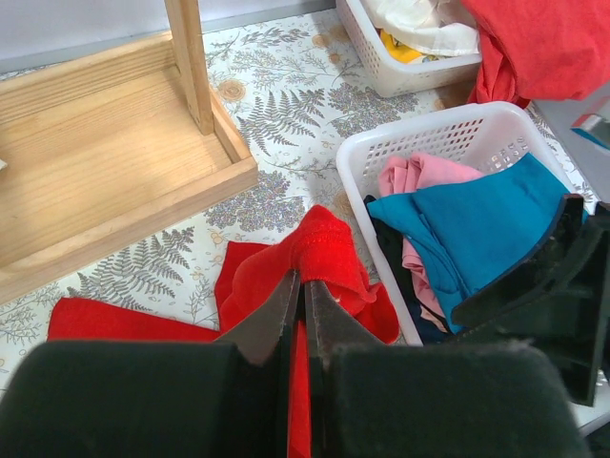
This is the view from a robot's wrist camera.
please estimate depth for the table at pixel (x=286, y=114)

54.2cm

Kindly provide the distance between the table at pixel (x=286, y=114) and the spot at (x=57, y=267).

35.1cm

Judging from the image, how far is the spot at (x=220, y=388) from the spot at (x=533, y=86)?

61.8cm

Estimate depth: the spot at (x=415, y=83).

53.4cm

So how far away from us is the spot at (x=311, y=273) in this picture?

13.4cm

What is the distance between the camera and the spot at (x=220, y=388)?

3.3cm

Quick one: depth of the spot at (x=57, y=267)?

40.1cm

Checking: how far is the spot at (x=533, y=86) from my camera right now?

51.1cm

